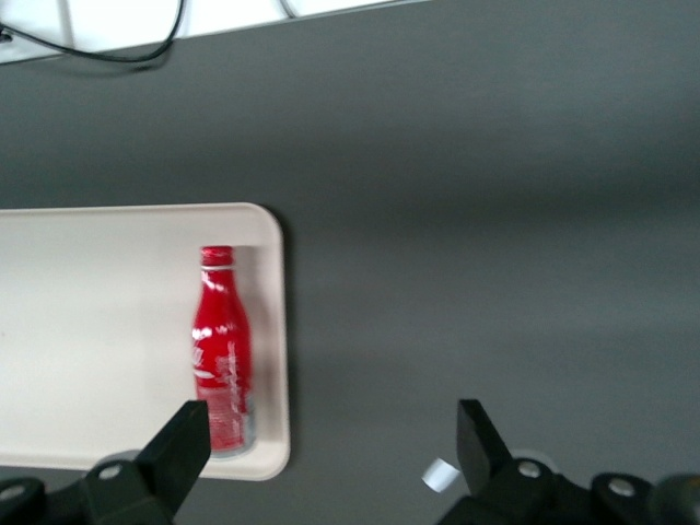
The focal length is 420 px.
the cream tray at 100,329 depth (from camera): 43.2 centimeters
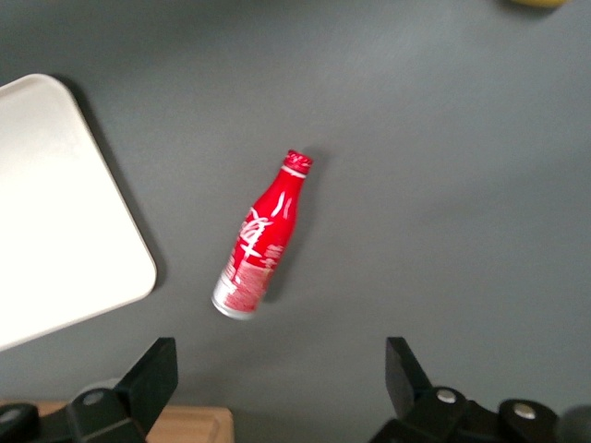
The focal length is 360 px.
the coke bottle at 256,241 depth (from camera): 35.0 centimeters
